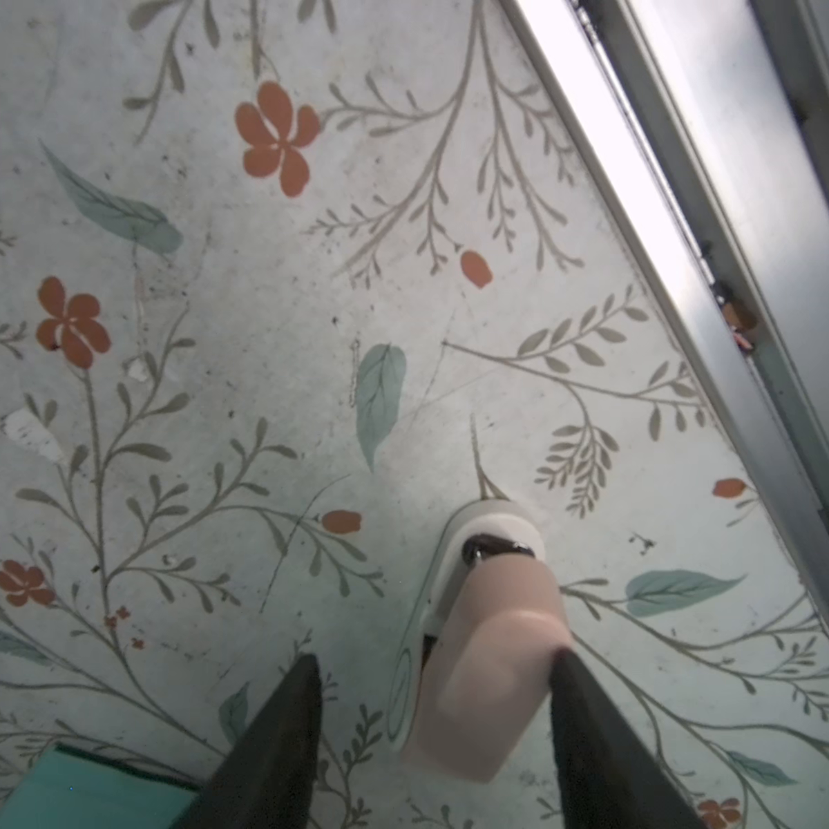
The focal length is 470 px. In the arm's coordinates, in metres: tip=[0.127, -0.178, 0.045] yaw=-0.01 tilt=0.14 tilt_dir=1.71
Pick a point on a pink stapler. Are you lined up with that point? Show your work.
Pink stapler: at (486, 682)
Going straight down, the gripper lands at: (430, 647)
Offset right in the picture ~ 0.011 m
Offset up in the picture ~ 0.000 m
Picture right, in the arm's axes = (cos(yaw), sin(yaw)) = (cos(-0.01), sin(-0.01)) = (1.000, -0.010)
Picture up, in the arm's axes = (-sin(yaw), cos(yaw)) = (0.010, 1.000)
Move = offset right * picture right + offset up * picture up = 0.011 * (1.000, -0.010) + 0.000 * (0.010, 1.000) = (0.011, 0.000) m
Target = tip + move = (0.127, -0.178) + (0.011, 0.000) = (0.138, -0.178) m
Distance to move = sqrt(0.011**2 + 0.000**2) = 0.011 m
Lined up (within 0.02 m)? 0.011 < 0.02, so yes
